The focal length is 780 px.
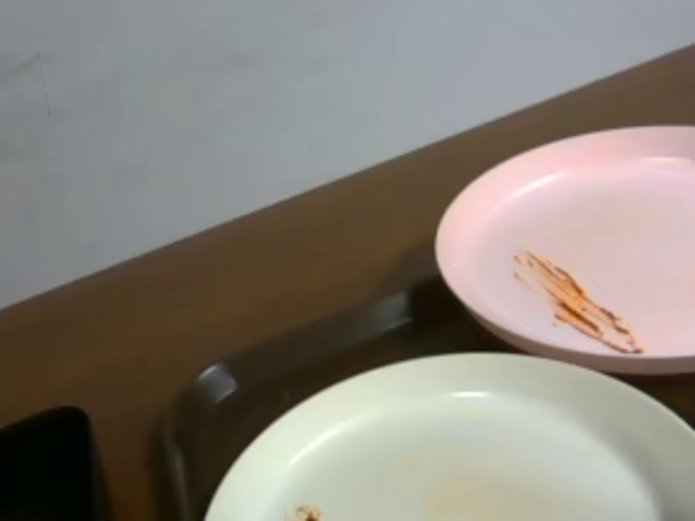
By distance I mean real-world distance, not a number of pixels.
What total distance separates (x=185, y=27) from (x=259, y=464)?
0.354m

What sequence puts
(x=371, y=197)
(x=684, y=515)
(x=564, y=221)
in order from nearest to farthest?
(x=684, y=515), (x=564, y=221), (x=371, y=197)

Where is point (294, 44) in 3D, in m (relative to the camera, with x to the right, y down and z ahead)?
(-0.041, -0.160, 0.594)

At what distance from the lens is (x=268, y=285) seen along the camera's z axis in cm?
51.5

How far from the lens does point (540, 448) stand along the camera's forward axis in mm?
332

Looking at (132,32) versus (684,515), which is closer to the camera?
(684,515)

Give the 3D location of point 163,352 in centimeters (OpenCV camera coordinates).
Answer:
(-11.5, 5.7, 47.2)

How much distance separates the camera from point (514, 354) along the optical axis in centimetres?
36.4

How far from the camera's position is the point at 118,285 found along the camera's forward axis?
1.884 feet

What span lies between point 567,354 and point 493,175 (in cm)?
15.4

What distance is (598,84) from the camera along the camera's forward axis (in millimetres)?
679

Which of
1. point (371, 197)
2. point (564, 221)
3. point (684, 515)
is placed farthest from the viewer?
point (371, 197)

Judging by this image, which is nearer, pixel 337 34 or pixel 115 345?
pixel 115 345

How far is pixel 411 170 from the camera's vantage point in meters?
0.622

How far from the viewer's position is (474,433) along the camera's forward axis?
1.136 ft

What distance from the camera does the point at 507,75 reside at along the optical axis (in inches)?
25.70

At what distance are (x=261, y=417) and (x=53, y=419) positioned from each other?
4.13 inches

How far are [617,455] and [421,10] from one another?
39.6 centimetres

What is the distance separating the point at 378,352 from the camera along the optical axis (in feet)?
1.367

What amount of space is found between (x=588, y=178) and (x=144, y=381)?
29.4 cm

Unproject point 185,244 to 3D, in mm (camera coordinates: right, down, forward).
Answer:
(-130, -13, 610)

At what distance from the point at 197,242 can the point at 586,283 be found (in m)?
0.300

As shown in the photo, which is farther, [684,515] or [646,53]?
[646,53]
